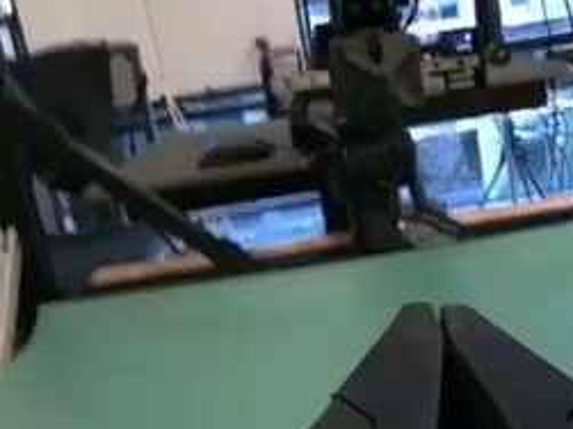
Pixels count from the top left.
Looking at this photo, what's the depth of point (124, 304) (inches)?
30.8 inches
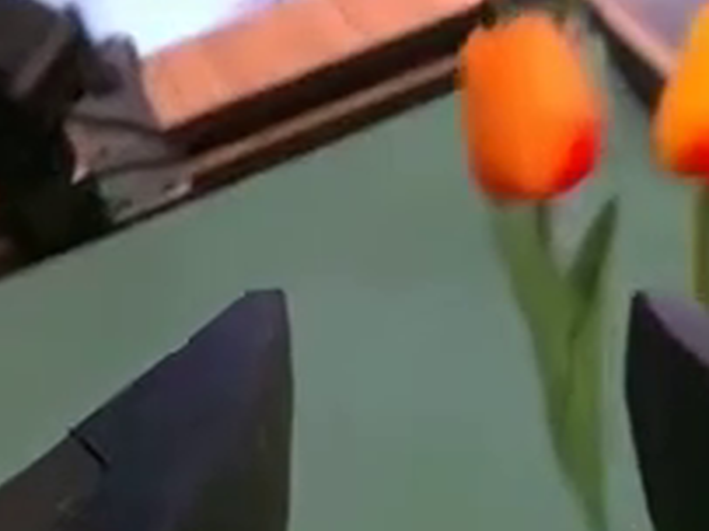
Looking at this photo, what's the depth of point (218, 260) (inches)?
26.3 inches
